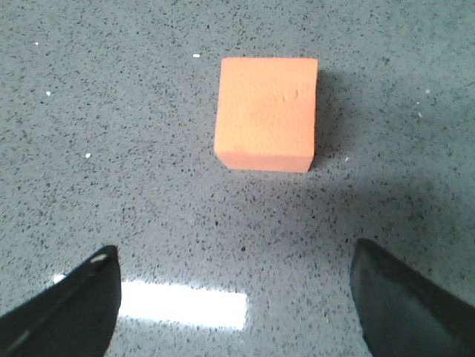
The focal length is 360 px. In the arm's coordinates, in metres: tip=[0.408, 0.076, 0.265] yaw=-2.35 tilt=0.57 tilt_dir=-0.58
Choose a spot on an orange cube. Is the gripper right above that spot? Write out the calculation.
Orange cube: at (268, 94)
Going straight down, the gripper lands at: (270, 254)
Error right in the image ~ 0.006 m
Error up in the image ~ 0.096 m
Image right, in the arm's axes = (cos(yaw), sin(yaw)) = (cos(-2.35), sin(-2.35)) = (-0.703, -0.711)
Image up, in the arm's axes = (-sin(yaw), cos(yaw)) = (0.711, -0.703)
Move = error right * image right + error up * image up = 0.006 * (-0.703, -0.711) + 0.096 * (0.711, -0.703) = (0.064, -0.072) m
Target = tip + move = (0.408, 0.076) + (0.064, -0.072) = (0.472, 0.004) m
Distance to move = sqrt(0.064**2 + (-0.072)**2) = 0.096 m
Lined up (within 0.02 m)? 0.096 >= 0.02, so no
